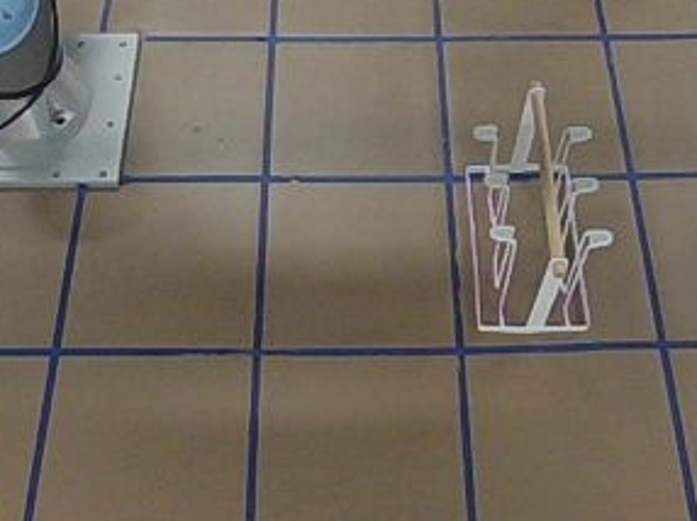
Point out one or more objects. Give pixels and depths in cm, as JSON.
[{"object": "white wire cup rack", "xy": [534, 261], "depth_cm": 111.8}]
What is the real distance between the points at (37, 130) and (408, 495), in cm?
66.2
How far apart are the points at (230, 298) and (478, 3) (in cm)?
58.9
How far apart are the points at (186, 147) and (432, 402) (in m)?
0.477
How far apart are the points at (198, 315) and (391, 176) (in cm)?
31.1
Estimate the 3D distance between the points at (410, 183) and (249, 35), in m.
0.341
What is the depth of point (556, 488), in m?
0.979
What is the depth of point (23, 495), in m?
0.979
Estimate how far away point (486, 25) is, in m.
1.309
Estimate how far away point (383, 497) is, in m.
0.977
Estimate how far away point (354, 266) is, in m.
1.117
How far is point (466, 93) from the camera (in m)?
1.247
